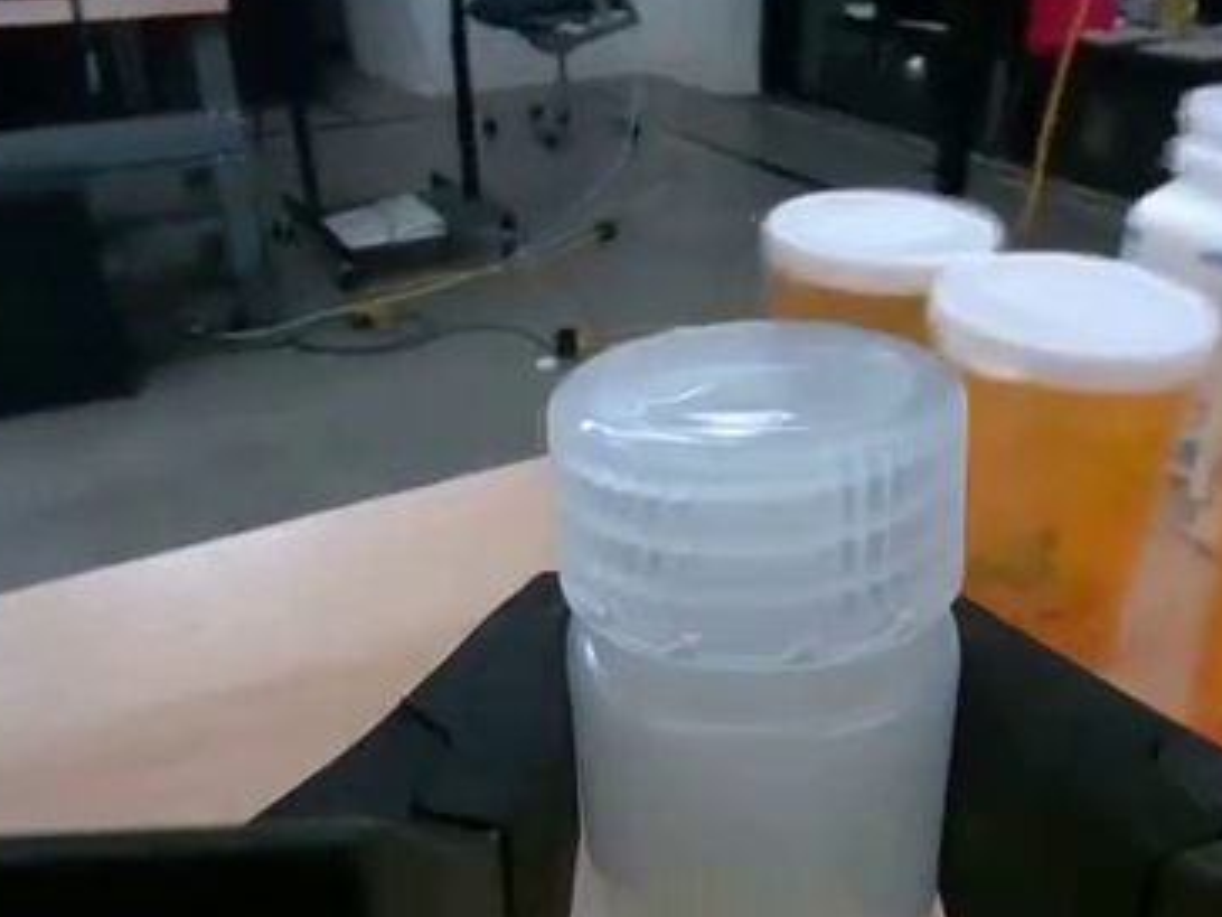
The cap at (757, 438) measures 32 millimetres across.
